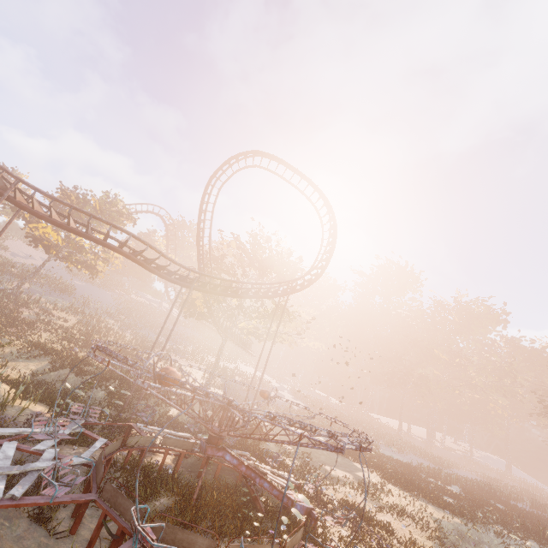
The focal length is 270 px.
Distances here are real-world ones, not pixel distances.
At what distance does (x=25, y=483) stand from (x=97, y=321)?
34017 mm

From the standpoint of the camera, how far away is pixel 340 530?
11.3 m

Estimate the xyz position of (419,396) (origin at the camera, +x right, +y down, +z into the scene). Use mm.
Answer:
(31552, 26371, 59219)

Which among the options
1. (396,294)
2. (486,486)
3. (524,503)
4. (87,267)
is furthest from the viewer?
(396,294)

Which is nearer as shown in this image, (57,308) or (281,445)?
(281,445)

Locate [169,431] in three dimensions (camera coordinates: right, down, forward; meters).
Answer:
(-5.27, 7.94, 13.77)

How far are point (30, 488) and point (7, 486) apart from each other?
1301 mm

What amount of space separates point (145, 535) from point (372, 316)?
64.0m

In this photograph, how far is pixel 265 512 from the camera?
10.3 metres

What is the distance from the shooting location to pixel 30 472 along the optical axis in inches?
269

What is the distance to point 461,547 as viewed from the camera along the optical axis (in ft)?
48.5

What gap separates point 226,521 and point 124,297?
62061mm

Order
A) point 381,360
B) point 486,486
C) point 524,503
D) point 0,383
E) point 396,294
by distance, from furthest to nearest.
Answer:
point 396,294 > point 381,360 > point 524,503 > point 486,486 > point 0,383

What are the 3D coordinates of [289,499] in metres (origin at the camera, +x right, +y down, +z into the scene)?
(0.62, 8.81, 10.70)

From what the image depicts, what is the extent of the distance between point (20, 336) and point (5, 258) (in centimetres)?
2625

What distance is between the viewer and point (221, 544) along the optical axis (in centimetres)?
761

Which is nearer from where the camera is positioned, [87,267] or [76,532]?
[76,532]

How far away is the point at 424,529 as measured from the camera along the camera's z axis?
14086 mm

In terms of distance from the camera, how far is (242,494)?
1118 cm

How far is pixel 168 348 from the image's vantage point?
132ft

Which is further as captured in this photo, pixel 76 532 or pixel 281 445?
pixel 281 445

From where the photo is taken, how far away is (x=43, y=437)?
24.3 ft

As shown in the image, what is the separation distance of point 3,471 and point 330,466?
2033 centimetres
